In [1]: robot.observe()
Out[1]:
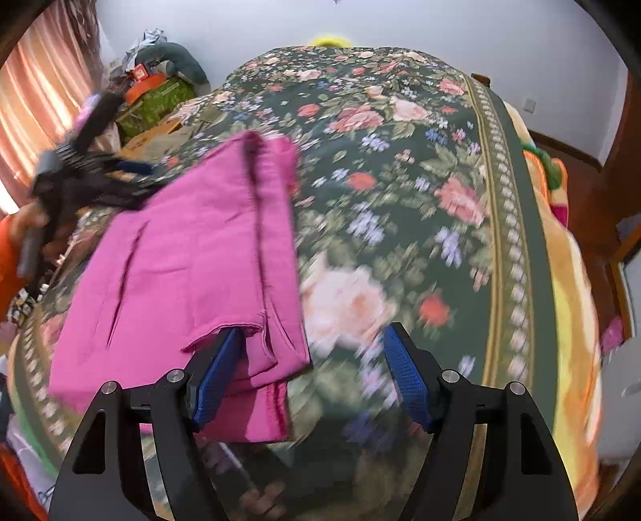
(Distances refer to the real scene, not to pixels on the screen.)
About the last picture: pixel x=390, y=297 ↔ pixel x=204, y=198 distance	15.3 cm
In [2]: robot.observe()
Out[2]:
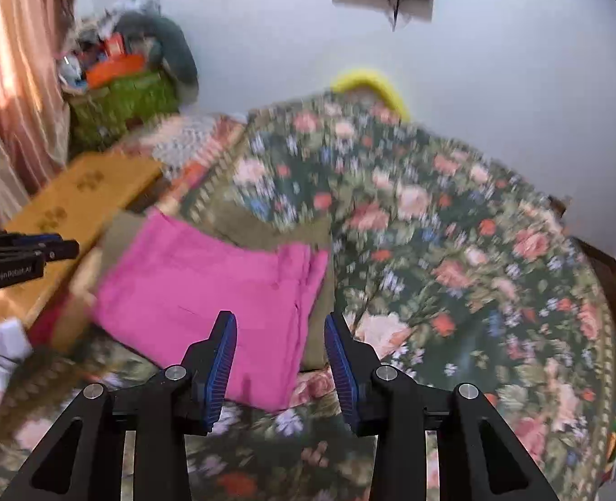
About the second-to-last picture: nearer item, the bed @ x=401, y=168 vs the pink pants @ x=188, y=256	the pink pants
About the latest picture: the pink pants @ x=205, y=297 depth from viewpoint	25.9 cm
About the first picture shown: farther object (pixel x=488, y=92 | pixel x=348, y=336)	pixel x=488, y=92
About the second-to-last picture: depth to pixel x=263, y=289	13.1 cm
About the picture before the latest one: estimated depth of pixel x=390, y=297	13.8 cm
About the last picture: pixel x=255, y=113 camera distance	55.8 cm
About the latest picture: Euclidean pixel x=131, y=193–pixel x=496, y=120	141.7 cm
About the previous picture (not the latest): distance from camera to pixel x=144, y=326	13.0 cm
